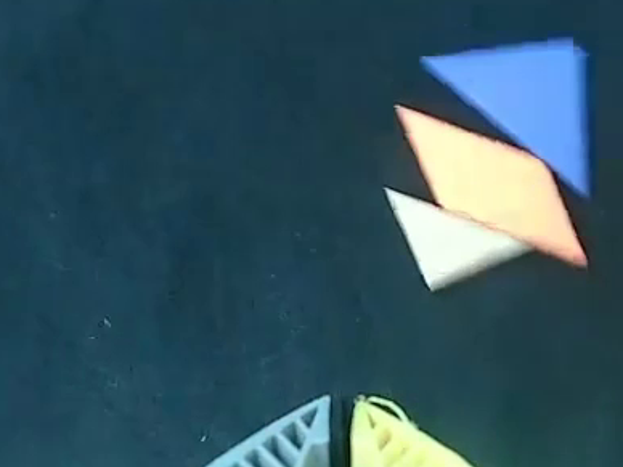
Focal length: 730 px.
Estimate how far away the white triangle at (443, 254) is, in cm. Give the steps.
Physical size ≈ 2.5 cm
Edges: (430, 289), (459, 217)
Size in the image = sqrt((459 - 430)^2 + (289 - 217)^2) = 78 px
Depth = focal length * physical size / size in the image = 730 * 2.5 / 78 = 23.4 cm
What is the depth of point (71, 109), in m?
0.254
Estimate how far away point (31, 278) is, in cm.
26.0
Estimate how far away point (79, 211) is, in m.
0.256
